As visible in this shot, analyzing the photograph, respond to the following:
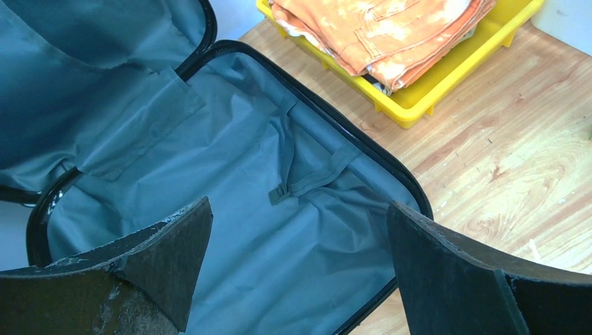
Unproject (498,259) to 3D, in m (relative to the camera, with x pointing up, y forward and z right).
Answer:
(-0.024, 0.080, 0.053)

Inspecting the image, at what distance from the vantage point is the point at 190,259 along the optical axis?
0.120 meters

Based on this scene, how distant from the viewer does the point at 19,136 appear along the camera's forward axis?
1.348 feet

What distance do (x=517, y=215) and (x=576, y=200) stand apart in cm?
6.3

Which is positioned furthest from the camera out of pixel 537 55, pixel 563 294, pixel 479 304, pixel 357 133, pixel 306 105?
pixel 537 55

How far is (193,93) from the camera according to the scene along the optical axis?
18.39 inches

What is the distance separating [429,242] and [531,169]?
355mm

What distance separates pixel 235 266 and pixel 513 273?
15.27 inches

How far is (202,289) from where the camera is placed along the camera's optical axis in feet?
1.368

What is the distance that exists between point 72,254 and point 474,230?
544mm

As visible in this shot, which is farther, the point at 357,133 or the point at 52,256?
the point at 52,256

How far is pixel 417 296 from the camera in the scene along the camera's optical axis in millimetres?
111

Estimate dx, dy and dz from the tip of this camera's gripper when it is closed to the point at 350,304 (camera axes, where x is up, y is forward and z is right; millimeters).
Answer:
(-106, 127, 47)

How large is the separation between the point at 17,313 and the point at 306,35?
44.8cm

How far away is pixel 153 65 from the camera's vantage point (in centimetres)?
48.1

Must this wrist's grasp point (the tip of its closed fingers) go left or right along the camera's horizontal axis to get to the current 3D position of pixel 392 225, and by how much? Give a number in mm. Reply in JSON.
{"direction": "right", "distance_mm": 44}

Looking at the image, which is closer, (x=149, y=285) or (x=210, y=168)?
(x=149, y=285)

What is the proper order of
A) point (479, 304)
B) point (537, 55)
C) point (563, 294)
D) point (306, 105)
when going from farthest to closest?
point (537, 55) → point (306, 105) → point (479, 304) → point (563, 294)

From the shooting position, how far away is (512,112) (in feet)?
1.296

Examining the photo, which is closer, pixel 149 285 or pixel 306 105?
pixel 149 285

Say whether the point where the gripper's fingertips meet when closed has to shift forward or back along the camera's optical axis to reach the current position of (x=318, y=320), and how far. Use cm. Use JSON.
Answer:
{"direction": "forward", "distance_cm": 13.7}

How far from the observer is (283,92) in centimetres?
39.5

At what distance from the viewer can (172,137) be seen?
0.498 metres

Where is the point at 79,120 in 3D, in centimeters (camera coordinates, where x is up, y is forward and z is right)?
(7.6, 45.3, -33.8)

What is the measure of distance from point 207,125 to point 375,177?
312mm

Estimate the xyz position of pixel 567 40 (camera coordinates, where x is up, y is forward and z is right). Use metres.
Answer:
(0.176, 0.402, 0.358)

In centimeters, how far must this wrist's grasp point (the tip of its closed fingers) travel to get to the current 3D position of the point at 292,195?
28.4
